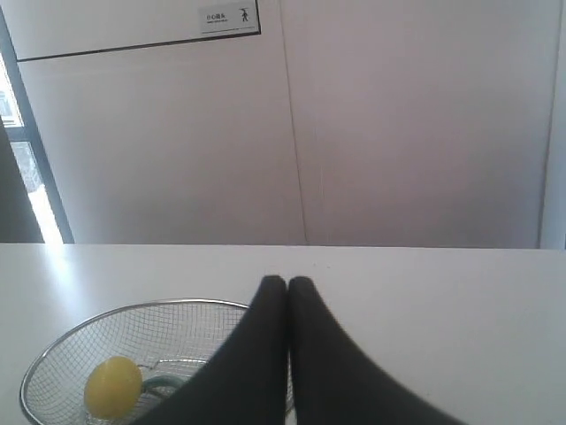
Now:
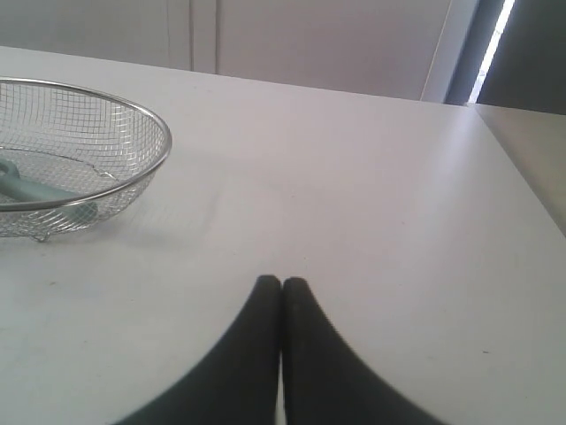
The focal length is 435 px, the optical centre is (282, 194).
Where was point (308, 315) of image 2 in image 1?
on the gripper
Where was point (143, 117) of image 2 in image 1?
hidden
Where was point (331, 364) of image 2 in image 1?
on the gripper
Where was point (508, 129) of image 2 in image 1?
out of view
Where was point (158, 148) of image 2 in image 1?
hidden
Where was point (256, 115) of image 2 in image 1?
[374, 292]
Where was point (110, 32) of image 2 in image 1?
[236, 200]
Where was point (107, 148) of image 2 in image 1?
hidden
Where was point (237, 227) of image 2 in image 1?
out of view
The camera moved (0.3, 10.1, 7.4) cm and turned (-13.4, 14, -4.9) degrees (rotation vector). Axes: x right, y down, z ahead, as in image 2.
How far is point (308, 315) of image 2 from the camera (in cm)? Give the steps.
Match in image 1: it moves with the camera, so can't triangulate
Estimated depth ~ 9.4 cm
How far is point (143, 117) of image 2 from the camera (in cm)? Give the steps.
Match in image 1: hidden, so can't triangulate
Estimated depth ~ 41.4 cm
